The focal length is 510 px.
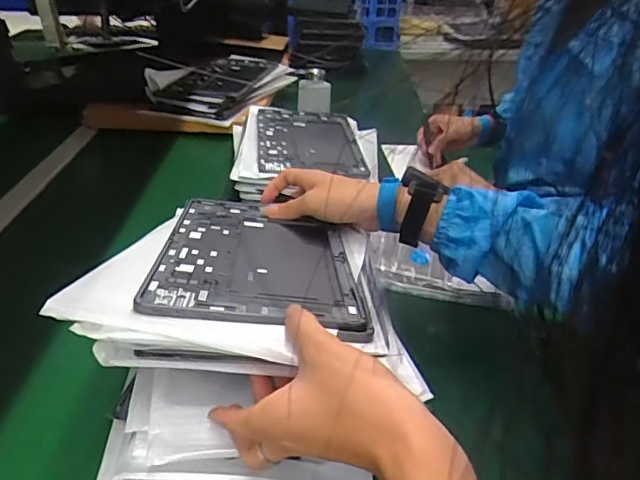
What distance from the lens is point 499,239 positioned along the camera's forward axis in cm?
48.1

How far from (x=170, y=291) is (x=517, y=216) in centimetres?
32.3

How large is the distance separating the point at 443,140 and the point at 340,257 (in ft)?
1.38

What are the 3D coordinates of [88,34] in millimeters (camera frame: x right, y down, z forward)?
(-578, -513, 1265)

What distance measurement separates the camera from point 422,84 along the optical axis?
1.12 meters

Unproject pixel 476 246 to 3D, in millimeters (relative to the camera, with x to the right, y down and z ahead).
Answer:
(148, 6, 482)

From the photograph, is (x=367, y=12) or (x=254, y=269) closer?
(x=254, y=269)

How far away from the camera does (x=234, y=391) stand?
0.42 m

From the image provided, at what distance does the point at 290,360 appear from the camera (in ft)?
1.07

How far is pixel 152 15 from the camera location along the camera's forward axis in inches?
42.45

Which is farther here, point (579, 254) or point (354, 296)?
point (579, 254)

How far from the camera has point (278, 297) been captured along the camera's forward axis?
400 millimetres

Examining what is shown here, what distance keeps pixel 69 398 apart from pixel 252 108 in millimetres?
518

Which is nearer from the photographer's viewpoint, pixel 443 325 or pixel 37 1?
pixel 443 325

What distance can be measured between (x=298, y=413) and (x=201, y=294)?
135 millimetres

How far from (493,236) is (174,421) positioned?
0.32m

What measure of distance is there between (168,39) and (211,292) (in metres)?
0.94

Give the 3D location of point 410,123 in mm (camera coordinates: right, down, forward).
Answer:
(158, -205, 888)

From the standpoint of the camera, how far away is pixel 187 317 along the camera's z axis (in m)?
0.36

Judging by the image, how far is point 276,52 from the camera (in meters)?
0.95

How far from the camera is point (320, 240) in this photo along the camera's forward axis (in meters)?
0.53

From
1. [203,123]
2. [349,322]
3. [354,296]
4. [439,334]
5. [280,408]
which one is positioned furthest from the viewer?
[203,123]

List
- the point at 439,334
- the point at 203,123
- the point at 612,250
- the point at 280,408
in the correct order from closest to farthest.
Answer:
the point at 280,408, the point at 612,250, the point at 439,334, the point at 203,123
